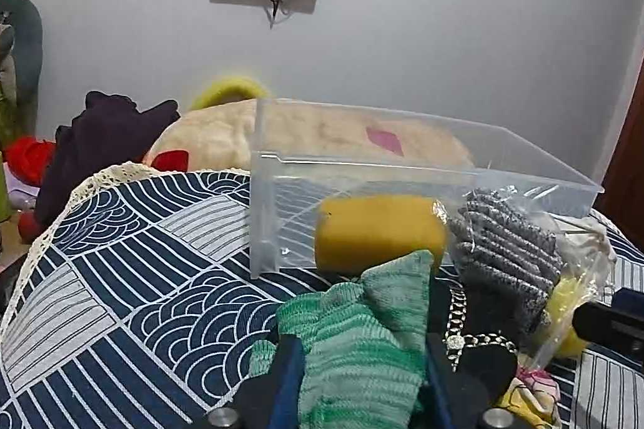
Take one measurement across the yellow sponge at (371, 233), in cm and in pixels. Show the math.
Physical span ≈ 6.4 cm
Opposite edges: (315, 237), (446, 229)
Apparent span = √((446 − 315)² + (237 − 229)²) = 131 px
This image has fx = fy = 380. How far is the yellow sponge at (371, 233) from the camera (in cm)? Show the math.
Depth = focal length × physical span / apparent span = 380 × 6.4 / 131 = 18.6 cm
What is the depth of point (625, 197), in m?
1.892
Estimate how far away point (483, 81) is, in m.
1.638
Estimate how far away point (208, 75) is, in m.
1.330
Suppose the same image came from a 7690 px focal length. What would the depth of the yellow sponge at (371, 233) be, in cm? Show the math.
Depth = focal length × physical span / apparent span = 7690 × 6.4 / 131 = 375.7 cm
